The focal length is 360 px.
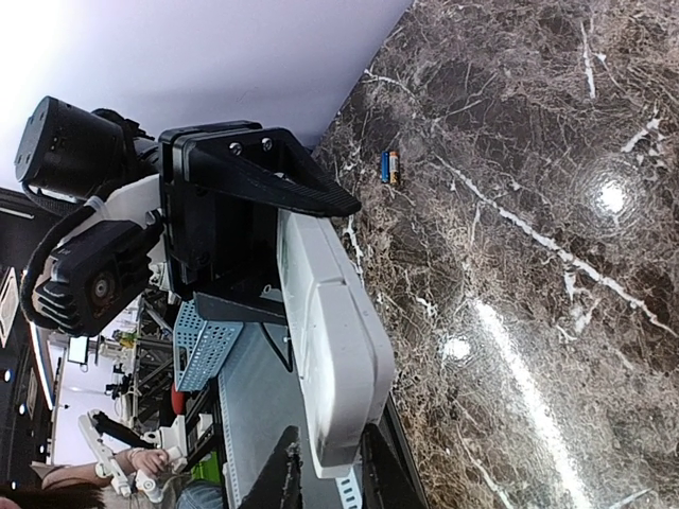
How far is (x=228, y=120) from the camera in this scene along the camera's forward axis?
0.578 meters

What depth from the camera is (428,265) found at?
0.341 meters

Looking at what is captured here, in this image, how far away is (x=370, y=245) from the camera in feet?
1.397

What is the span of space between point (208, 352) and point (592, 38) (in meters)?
0.809

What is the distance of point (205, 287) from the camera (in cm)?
19.9

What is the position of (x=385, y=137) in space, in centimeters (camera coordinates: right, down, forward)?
(7.2, -15.1, 44.6)

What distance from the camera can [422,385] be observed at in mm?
312

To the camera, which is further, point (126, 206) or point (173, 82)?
point (173, 82)

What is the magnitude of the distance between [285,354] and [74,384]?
136.57 inches

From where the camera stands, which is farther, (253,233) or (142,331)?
(142,331)

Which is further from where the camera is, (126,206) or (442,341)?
(442,341)

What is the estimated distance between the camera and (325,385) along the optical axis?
8.9 cm

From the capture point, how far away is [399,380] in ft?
1.109

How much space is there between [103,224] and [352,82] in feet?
1.757

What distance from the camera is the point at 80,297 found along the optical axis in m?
0.117

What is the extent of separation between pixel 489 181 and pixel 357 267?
0.197 metres

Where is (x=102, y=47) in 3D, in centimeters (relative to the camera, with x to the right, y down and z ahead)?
(-35.4, -32.5, 42.5)

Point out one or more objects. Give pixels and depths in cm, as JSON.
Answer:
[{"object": "batteries", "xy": [389, 165], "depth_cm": 40.9}]
